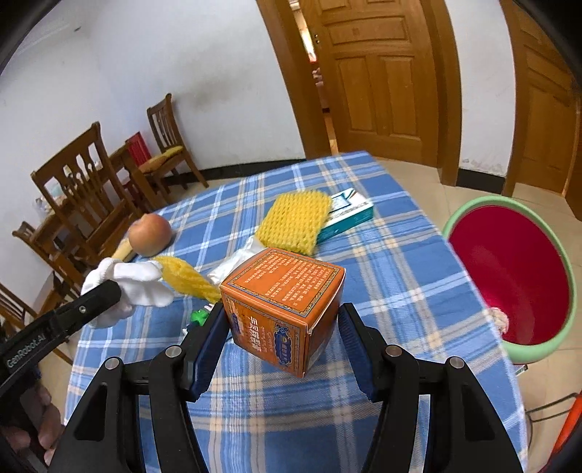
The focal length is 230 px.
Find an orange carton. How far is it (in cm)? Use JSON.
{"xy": [284, 302], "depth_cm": 8.9}
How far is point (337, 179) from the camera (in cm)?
34.2
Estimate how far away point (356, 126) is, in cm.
137.9
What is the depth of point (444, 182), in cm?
107.2
